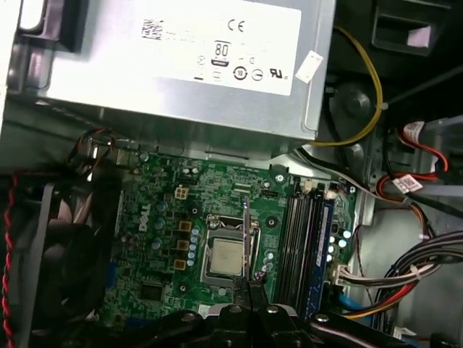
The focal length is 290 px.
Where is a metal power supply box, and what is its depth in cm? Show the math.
Pixel: (187, 72)
Edge pixels: (41, 79), (324, 79)
Apparent size = 324 - 41 = 283 px
Physical size ≈ 13.4 cm
Depth = focal length * physical size / apparent size = 290 * 13.4 / 283 = 13.7 cm
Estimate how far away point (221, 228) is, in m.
0.273
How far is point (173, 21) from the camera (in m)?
0.136
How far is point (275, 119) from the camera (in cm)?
13.7
